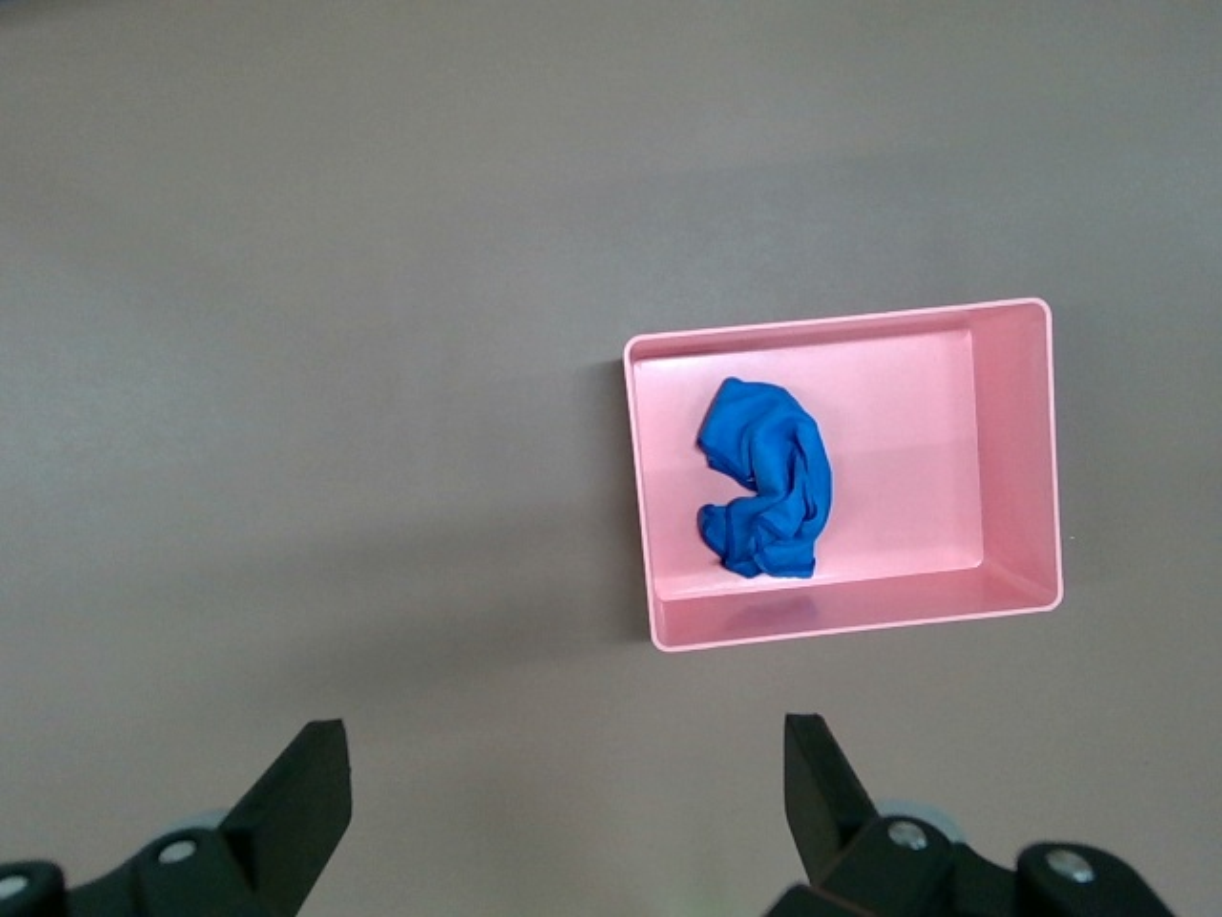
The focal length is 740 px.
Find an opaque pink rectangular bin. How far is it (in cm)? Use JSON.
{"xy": [927, 400], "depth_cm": 64.5}
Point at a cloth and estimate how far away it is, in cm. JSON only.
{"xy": [757, 438], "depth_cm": 60.8}
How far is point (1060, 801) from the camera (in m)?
0.686
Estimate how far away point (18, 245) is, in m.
0.622
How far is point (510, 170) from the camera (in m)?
0.621
